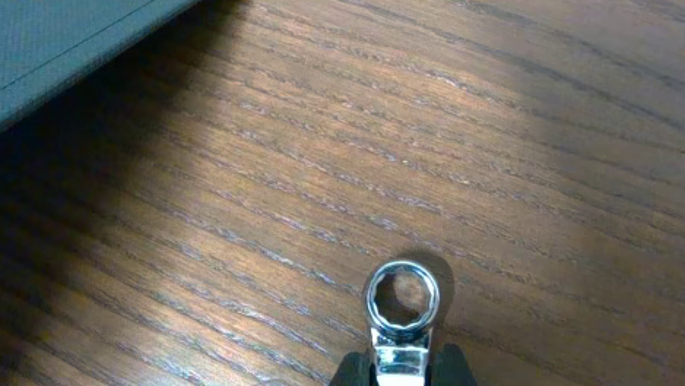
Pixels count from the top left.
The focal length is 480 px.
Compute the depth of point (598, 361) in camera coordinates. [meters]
I'd estimate 0.095 meters.
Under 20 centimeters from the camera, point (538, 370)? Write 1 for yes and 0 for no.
1
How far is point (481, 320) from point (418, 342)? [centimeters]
Just about 2.0 centimeters.
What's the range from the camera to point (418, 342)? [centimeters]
Close to 8.8 centimeters.
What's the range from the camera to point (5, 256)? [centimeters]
About 11.4 centimeters.
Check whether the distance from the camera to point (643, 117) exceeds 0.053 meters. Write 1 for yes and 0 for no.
1
